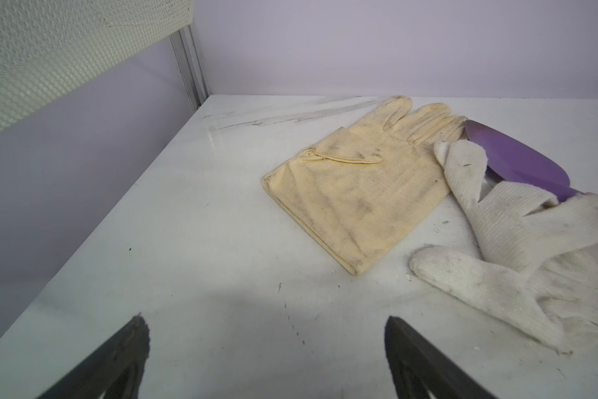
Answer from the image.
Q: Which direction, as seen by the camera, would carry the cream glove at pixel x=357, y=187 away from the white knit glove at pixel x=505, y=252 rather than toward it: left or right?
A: Left.
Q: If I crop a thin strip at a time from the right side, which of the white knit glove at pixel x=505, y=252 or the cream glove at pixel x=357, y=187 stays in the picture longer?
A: The cream glove.
